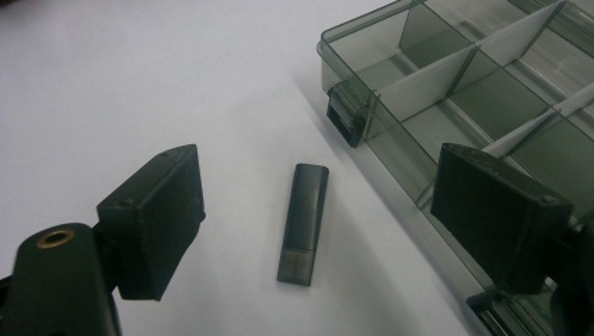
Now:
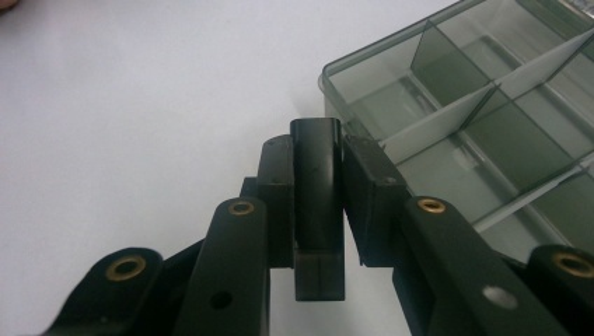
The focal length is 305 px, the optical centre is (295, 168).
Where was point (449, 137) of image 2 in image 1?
[437, 104]
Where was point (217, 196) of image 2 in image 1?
[221, 159]
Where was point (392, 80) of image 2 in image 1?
[383, 58]
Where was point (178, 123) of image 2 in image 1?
[182, 96]
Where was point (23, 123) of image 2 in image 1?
[26, 98]
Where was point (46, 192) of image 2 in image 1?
[50, 159]
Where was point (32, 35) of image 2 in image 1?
[38, 22]
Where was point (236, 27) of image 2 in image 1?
[236, 15]
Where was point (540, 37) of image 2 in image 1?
[511, 19]
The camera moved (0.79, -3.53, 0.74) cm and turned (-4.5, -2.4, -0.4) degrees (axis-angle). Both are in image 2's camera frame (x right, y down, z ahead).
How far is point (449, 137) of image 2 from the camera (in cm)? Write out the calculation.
Match in image 1: (437, 104)
Lens distortion: small
Without the rotation = (437, 104) rotated by (4.5, 2.4, 0.4) degrees = (456, 78)
Parallax in y = 78 − 137 = -59 px
Pixels from centre = 78 − 168 = -90 px
Depth = (focal length × move down − pixels from centre × move ahead) / parallax = (305 × (-3.53) − (-90) × 0.74) / (-59) = (-1076.65 − (-66.6)) / (-59) = -1010.05 / (-59) = 17.1 cm
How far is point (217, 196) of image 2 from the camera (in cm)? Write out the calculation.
Match in image 1: (221, 159)
Lens distortion: small
Without the rotation = (221, 159) rotated by (4.5, 2.4, 0.4) degrees = (234, 135)
Parallax in y = 135 − 196 = -61 px
Pixels from centre = 135 − 168 = -33 px
Depth = (focal length × move down − pixels from centre × move ahead) / parallax = (305 × (-3.53) − (-33) × 0.74) / (-61) = (-1076.65 − (-24.42)) / (-61) = -1052.23 / (-61) = 17.2 cm
